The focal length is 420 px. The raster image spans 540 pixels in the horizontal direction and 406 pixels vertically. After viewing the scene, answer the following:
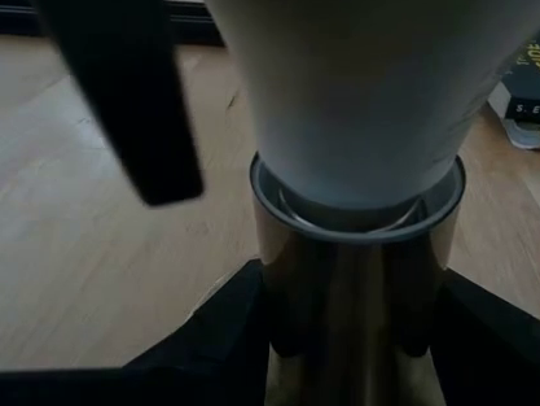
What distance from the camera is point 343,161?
61mm

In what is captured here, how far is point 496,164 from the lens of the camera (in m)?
0.222

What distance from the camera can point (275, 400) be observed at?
11.2 centimetres

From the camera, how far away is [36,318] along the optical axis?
0.147 metres

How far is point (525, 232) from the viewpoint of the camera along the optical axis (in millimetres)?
177

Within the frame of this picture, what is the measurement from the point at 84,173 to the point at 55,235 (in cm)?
4.6

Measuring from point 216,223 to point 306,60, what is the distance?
140 mm

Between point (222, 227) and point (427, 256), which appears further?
point (222, 227)

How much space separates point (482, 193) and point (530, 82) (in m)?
0.097

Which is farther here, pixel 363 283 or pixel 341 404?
pixel 341 404

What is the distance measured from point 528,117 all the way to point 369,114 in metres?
0.226

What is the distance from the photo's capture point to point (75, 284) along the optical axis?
6.25 inches

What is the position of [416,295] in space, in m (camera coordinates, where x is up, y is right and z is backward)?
(-0.018, 0.028, -0.078)

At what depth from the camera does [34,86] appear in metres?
0.304

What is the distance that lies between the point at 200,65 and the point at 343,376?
11.28 inches

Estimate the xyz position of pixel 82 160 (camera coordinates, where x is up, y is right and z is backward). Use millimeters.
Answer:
(22, -96, -226)

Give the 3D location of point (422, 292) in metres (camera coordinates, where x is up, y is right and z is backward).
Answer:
(-0.017, 0.030, -0.079)

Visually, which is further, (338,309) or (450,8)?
(338,309)

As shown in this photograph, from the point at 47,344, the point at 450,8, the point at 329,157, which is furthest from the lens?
the point at 47,344

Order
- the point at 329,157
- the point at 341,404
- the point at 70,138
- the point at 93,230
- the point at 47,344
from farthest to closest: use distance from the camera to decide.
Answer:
the point at 70,138, the point at 93,230, the point at 47,344, the point at 341,404, the point at 329,157

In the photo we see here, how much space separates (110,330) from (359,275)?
103 millimetres

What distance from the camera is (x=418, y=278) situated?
7.5cm

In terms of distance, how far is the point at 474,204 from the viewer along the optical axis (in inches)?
7.63
